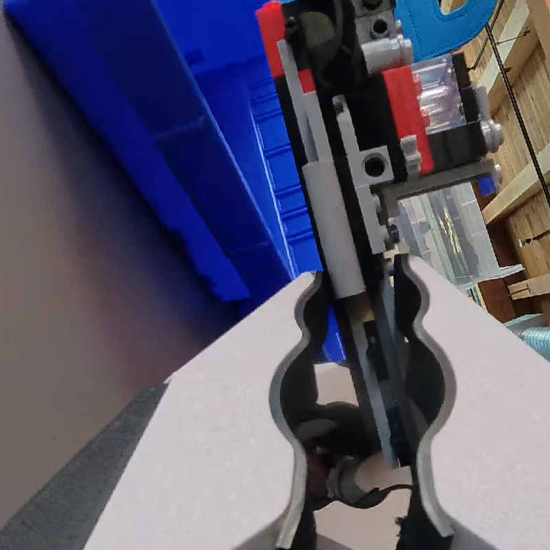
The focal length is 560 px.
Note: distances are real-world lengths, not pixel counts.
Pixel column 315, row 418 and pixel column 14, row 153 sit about 14 cm from each other.
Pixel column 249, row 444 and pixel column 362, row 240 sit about 7 cm from each other.
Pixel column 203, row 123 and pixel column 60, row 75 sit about 6 cm from each other.
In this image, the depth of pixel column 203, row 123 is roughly 24 cm.
